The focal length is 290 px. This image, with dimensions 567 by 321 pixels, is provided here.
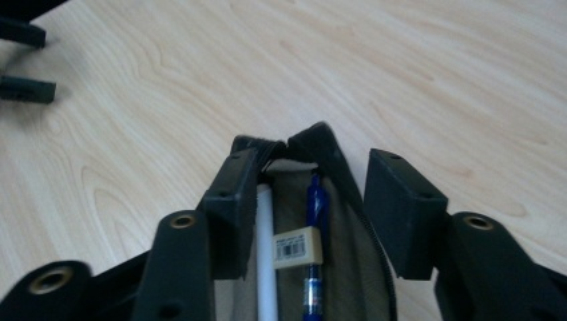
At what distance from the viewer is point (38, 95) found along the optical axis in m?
0.280

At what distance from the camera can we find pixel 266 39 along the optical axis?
1.009 ft

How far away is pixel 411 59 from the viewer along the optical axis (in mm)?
277

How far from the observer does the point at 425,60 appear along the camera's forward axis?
274mm

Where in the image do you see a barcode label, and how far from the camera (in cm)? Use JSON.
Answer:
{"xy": [298, 246], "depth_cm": 18.9}

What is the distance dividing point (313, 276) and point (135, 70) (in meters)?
0.272

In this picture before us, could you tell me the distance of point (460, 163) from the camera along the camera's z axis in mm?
225

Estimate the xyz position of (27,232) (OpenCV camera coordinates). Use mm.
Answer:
(-208, 58, 234)

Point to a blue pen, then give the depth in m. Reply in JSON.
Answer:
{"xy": [314, 221], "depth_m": 0.208}

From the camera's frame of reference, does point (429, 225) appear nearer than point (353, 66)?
Yes

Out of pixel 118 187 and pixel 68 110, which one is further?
pixel 68 110

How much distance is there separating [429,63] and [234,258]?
27.3cm

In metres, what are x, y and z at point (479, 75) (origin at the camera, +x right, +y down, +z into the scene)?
(0.177, -0.076, 0.261)

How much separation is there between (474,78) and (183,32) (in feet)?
0.982

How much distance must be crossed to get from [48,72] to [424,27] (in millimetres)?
406

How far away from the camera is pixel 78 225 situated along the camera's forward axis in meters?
0.233

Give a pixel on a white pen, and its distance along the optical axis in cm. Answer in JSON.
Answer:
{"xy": [265, 268], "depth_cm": 19.5}

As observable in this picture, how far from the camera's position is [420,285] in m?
0.189

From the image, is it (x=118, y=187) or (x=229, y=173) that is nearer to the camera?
(x=229, y=173)

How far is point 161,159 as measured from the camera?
25.3 centimetres
